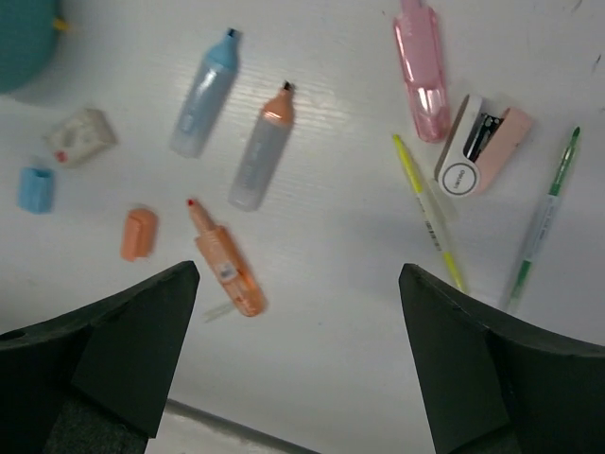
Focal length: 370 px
Euclidean distance to the blue eraser at column 36, row 182 from fingertips (centimetres): 31.4
the teal container at column 28, row 33 left or right of hand: left
the orange eraser at column 142, row 221 distance (gripper tips) (centimetres): 22.3
fingertips to the teal container at column 28, row 33 along approach axis (centimetres): 20.0
